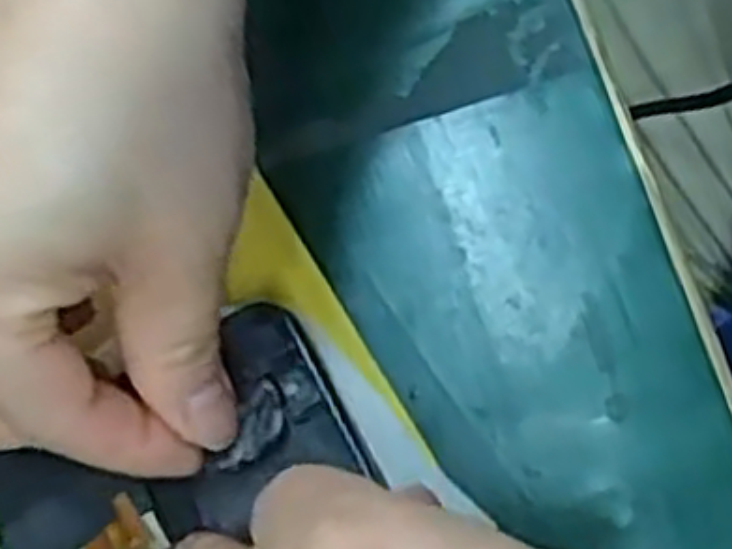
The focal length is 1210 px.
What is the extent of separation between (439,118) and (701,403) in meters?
0.10

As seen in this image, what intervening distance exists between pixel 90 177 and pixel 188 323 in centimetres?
4.6

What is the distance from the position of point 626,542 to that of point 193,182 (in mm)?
129

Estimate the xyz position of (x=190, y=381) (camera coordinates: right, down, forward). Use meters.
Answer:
(-0.038, 0.024, 0.280)

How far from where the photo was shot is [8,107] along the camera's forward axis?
0.767ft

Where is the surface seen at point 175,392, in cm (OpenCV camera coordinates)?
(-4.2, 2.7, 28.0)

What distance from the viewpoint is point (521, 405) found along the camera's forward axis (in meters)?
0.29

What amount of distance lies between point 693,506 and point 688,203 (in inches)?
9.98

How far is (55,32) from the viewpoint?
233 millimetres

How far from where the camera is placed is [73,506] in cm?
30.8

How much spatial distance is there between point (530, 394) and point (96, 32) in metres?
0.13

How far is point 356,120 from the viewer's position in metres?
0.33

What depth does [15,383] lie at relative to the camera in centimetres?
24.8

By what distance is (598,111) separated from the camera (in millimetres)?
315

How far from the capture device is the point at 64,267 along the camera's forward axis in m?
0.24

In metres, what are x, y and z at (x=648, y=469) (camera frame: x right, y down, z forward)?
(0.069, 0.047, 0.287)

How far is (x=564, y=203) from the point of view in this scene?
1.016 feet

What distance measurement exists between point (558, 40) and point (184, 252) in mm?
122
